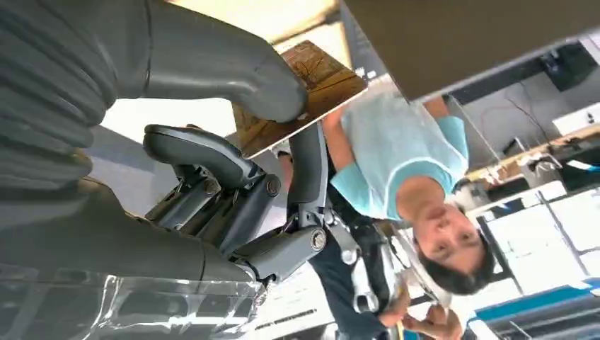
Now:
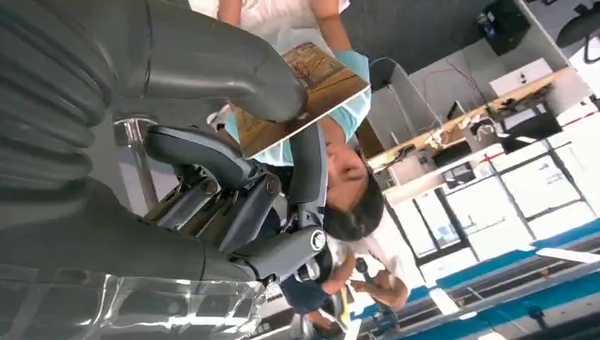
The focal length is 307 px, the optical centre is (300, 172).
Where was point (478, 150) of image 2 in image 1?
[536, 186]
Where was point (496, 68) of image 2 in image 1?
[558, 103]
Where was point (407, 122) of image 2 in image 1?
hidden
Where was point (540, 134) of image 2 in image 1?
out of view
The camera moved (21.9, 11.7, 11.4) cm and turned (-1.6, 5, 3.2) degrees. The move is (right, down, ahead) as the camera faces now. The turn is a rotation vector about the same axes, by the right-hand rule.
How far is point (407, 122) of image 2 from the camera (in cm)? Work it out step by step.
Same point in image 1: hidden, so can't triangulate
Estimated depth ≈ 285.5 cm
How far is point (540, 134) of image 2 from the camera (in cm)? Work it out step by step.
Same point in image 1: out of view, so can't triangulate
Estimated depth ≈ 237.0 cm
